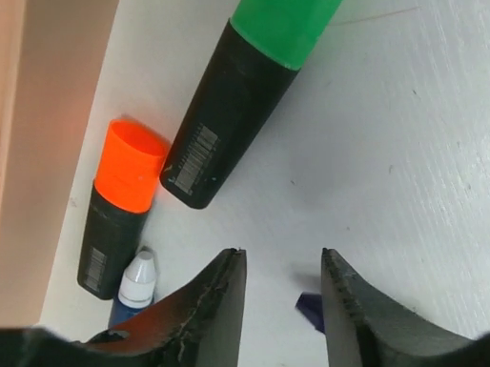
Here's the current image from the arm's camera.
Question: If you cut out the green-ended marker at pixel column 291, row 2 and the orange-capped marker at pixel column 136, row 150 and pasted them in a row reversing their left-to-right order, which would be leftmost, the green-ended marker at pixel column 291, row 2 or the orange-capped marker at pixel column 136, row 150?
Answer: the green-ended marker

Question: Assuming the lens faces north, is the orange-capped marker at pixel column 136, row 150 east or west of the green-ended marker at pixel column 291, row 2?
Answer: west

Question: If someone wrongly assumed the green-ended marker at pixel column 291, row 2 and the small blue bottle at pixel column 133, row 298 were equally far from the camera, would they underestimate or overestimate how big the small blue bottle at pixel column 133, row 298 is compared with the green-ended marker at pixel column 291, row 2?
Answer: underestimate

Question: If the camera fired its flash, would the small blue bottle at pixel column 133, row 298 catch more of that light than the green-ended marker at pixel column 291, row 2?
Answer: no

